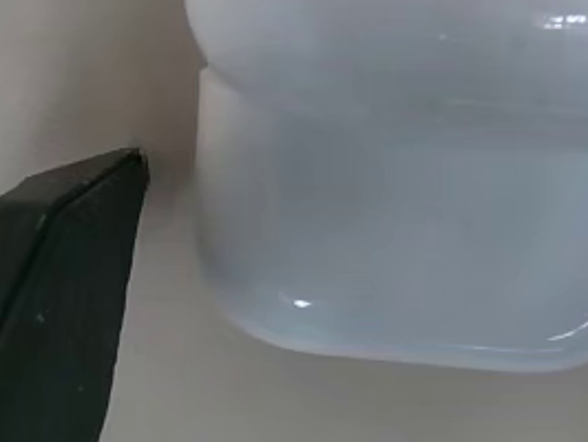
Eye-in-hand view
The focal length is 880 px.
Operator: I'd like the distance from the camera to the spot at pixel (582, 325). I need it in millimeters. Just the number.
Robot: 92
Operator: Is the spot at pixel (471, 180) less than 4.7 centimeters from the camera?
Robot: No
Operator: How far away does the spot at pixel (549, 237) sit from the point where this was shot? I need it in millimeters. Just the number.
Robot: 85
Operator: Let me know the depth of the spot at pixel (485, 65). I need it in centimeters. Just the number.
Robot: 7.0
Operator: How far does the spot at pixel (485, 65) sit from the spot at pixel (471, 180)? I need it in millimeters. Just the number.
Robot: 14
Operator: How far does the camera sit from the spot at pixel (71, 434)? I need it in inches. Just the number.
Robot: 3.1
